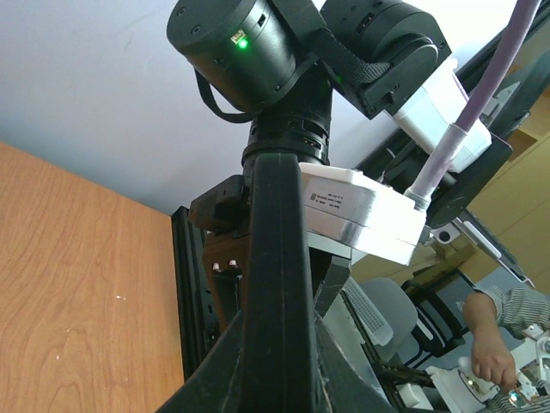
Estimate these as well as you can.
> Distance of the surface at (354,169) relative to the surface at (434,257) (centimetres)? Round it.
302 cm
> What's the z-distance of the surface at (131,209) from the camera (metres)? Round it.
0.60 m
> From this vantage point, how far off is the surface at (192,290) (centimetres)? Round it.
54 cm
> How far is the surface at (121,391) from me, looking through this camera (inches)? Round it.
14 in
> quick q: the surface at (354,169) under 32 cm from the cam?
no
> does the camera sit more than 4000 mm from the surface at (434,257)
no
